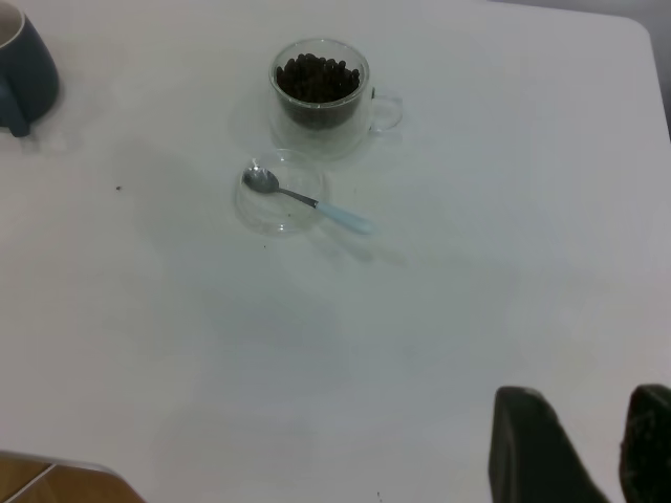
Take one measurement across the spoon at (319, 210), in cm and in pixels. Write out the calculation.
Real span ≈ 12.6 cm
Endpoints: (244, 170), (363, 234)
Apparent span = √((363 − 244)² + (234 − 170)²) = 135 px
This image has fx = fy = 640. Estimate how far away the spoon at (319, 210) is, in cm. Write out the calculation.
Depth = focal length × real span ÷ apparent span = 640 × 12.6 ÷ 135 = 59.7 cm
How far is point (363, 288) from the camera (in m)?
0.528
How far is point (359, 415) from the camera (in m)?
0.472
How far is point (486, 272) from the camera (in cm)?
53.8
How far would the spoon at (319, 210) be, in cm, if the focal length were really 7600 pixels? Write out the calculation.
Depth = focal length × real span ÷ apparent span = 7600 × 12.6 ÷ 135 = 709.3 cm
